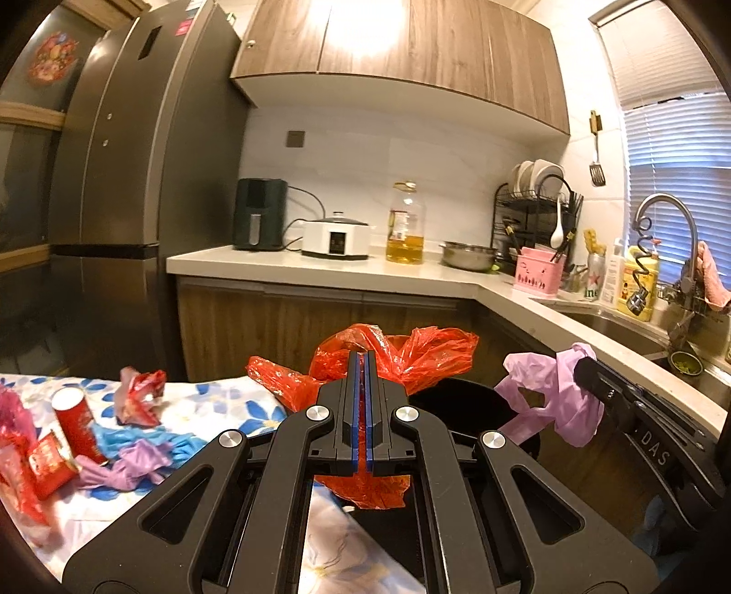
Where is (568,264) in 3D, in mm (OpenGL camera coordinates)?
(898, 115, -968)

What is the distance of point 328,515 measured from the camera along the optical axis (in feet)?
0.716

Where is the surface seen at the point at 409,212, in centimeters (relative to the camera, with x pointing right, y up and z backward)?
(18.7, 31.1, -107.2)

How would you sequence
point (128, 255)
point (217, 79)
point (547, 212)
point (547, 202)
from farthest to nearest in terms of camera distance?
1. point (547, 212)
2. point (547, 202)
3. point (217, 79)
4. point (128, 255)

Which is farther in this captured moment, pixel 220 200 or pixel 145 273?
pixel 220 200

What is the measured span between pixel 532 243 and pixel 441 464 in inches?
46.50

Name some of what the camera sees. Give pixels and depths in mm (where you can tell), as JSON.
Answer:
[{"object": "red cup", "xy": [76, 423]}, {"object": "oil bottle", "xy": [405, 225], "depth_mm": 1075}, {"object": "floral table", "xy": [219, 402], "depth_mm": 383}, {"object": "crumpled red plastic bag", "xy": [430, 352], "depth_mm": 168}, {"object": "wooden counter cabinets", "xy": [297, 337], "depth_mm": 811}, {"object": "black trash bin", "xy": [457, 402], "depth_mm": 381}]

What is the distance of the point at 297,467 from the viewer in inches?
2.28

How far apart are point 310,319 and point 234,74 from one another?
1021mm

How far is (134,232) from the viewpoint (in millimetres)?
584

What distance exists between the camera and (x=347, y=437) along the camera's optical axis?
7.6 cm

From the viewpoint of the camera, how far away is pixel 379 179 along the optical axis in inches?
49.11

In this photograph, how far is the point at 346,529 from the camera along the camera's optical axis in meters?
0.205

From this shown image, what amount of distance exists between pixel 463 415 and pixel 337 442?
1.224 ft

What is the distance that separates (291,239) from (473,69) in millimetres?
1115

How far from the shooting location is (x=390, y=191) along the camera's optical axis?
4.137ft

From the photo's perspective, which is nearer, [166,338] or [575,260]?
[166,338]

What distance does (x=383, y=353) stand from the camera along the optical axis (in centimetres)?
14.7
